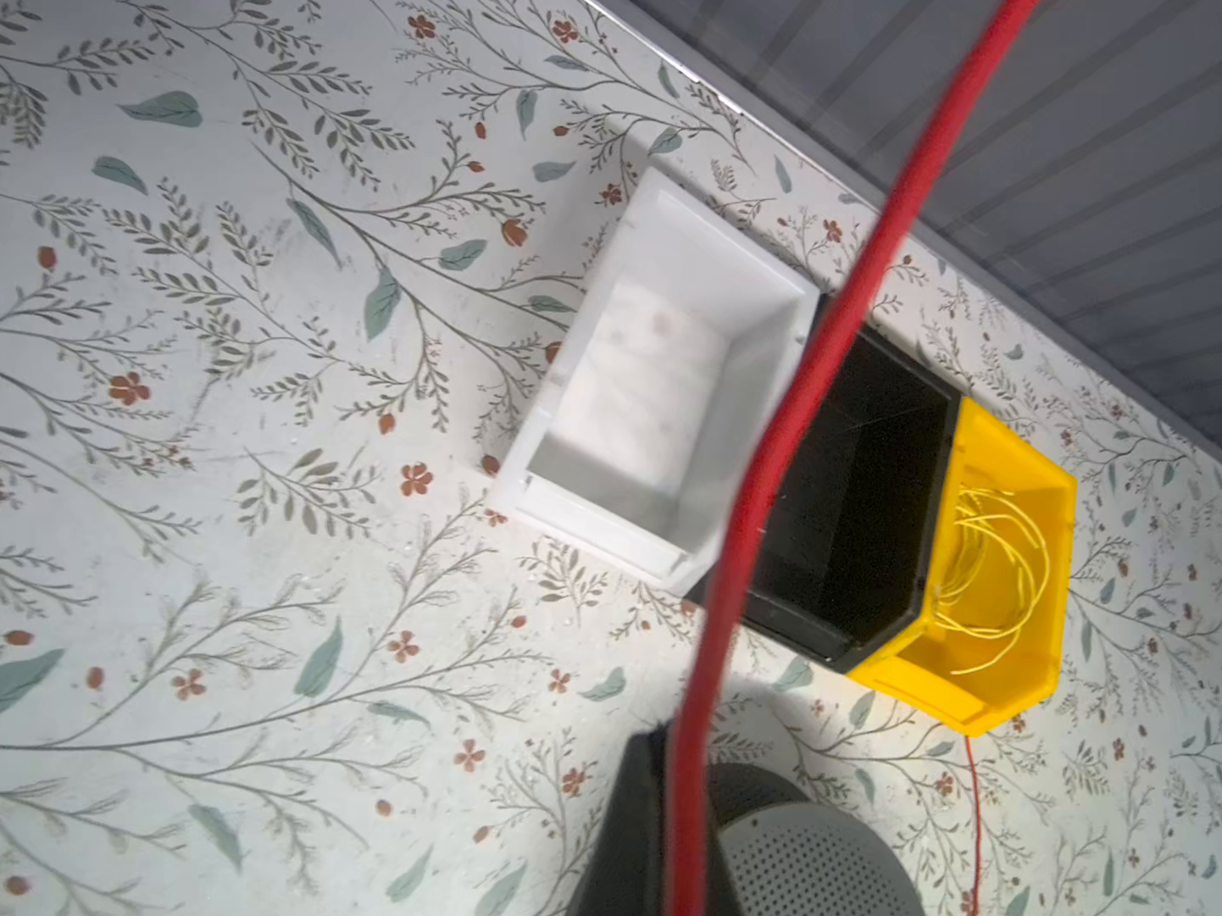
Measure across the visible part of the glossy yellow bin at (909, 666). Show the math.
Physical size ≈ 18.1 cm
Edge pixels: (936, 717), (1045, 457)
Apparent size = √((1045 − 936)² + (717 − 457)²) = 282 px
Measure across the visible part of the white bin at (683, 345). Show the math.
Physical size ≈ 18.1 cm
Edge pixels: (591, 551), (737, 230)
Apparent size = √((737 − 591)² + (551 − 230)²) = 353 px
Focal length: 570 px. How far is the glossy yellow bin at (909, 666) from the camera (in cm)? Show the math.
Depth = focal length × physical size / apparent size = 570 × 18.1 / 282 = 36.6 cm
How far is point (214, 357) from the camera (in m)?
0.276
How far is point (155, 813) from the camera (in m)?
0.241
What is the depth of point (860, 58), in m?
0.422
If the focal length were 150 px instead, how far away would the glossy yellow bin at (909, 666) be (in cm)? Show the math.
Depth = focal length × physical size / apparent size = 150 × 18.1 / 282 = 9.6 cm
